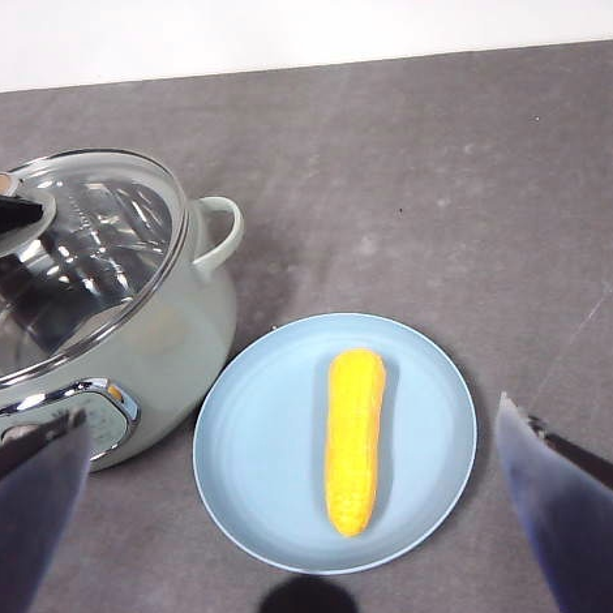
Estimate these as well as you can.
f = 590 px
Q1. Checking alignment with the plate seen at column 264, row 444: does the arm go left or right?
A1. left

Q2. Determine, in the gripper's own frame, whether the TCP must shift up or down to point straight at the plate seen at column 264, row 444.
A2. down

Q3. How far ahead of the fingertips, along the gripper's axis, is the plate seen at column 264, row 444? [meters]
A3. 0.258

